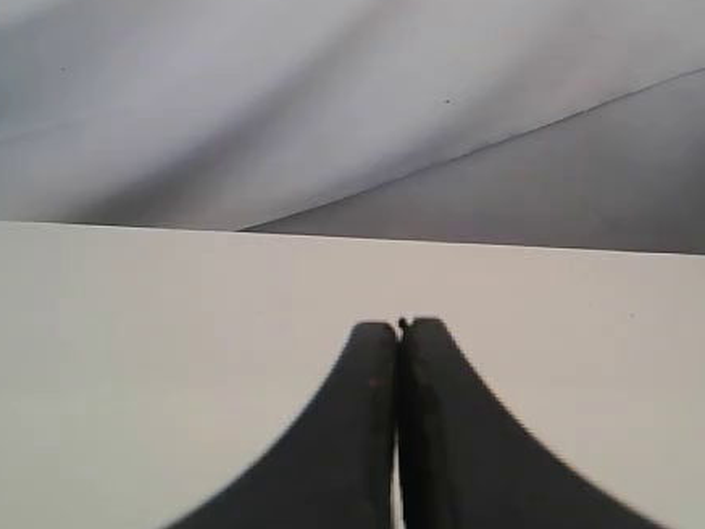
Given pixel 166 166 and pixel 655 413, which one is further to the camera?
pixel 166 166

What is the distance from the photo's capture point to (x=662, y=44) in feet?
2.745

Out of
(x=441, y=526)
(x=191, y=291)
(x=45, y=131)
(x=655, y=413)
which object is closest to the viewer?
(x=441, y=526)

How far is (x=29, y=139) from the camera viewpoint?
815mm

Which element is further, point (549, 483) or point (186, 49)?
point (186, 49)

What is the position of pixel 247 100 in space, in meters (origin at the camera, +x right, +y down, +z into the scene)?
(-0.108, -0.168, 0.812)

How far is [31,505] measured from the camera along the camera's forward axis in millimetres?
429

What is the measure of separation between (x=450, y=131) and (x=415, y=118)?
1.72 inches

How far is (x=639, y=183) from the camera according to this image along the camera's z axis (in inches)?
36.96

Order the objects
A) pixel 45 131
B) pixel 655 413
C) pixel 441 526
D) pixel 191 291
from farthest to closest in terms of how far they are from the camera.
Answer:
pixel 45 131, pixel 191 291, pixel 655 413, pixel 441 526

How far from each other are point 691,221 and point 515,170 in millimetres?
247

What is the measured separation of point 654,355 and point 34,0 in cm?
62.6

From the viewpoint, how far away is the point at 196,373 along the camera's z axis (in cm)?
54.1

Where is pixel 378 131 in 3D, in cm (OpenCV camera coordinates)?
(2.8, -14.5, 85.5)

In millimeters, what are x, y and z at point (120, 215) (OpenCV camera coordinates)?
(-250, -54, 872)

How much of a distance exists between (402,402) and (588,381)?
1.586ft

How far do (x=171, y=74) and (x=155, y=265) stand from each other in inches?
8.64

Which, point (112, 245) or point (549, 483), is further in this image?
point (112, 245)

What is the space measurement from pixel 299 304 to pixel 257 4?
318 millimetres

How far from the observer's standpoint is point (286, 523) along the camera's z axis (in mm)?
66

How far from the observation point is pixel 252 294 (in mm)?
642

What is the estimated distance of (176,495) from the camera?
1.436 feet

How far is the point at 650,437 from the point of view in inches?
19.58
